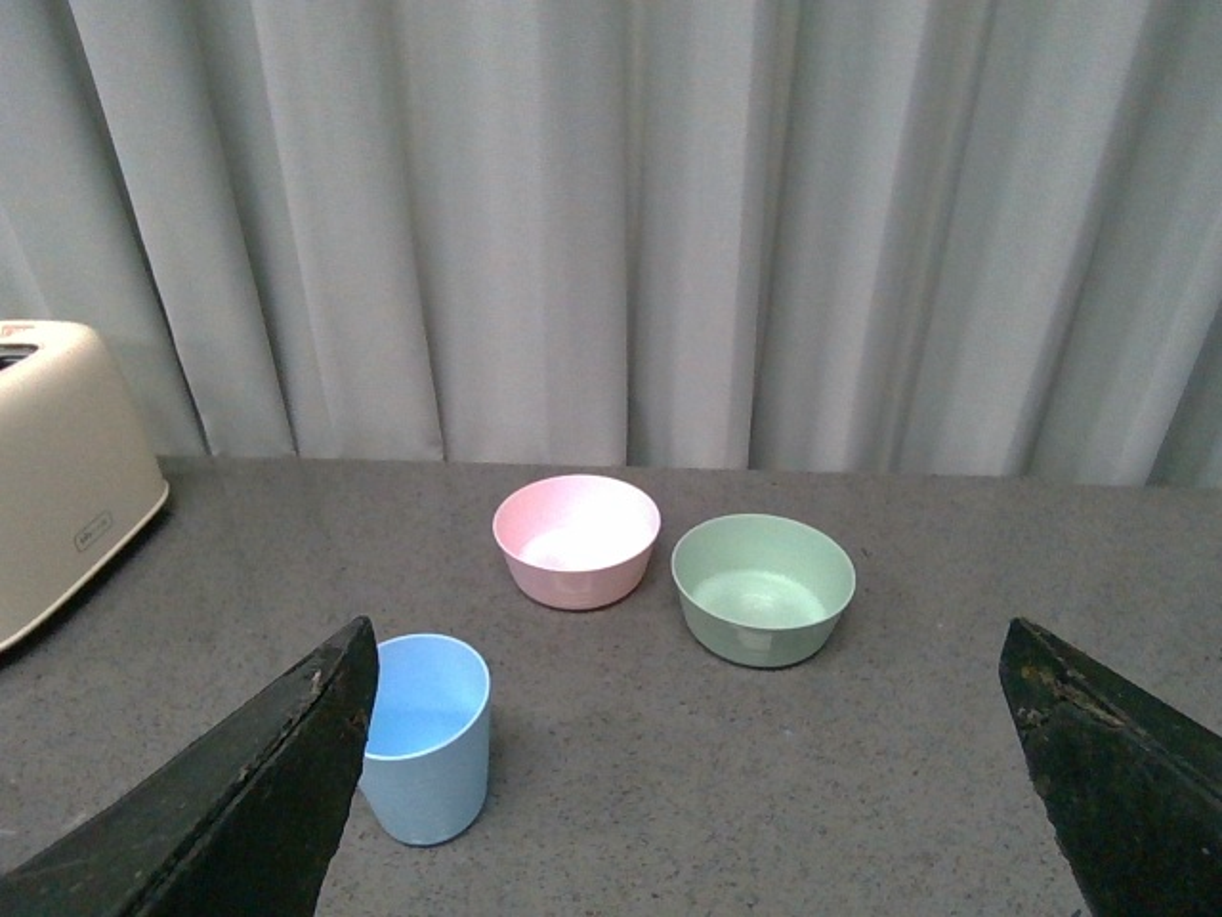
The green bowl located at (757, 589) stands 4.4 centimeters high.
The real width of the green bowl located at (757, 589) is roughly 11.5 centimeters.
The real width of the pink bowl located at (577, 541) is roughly 11.3 centimeters.
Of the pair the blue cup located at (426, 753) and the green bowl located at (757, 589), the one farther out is the green bowl.
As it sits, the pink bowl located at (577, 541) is 4.5 centimeters tall.
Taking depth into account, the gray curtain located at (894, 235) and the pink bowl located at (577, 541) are 34.8 centimeters apart.
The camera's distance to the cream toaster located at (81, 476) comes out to 53.9 centimeters.
